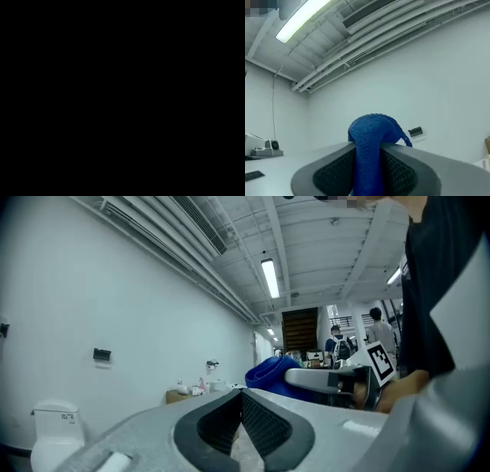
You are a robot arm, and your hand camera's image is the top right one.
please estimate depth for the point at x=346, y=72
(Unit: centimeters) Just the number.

234.8

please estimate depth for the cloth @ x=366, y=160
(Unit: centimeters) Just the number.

9.0

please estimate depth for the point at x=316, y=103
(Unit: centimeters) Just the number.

260.7

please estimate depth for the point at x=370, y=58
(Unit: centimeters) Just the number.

202.7

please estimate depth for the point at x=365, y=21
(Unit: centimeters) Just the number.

147.3

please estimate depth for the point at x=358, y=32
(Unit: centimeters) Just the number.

161.7

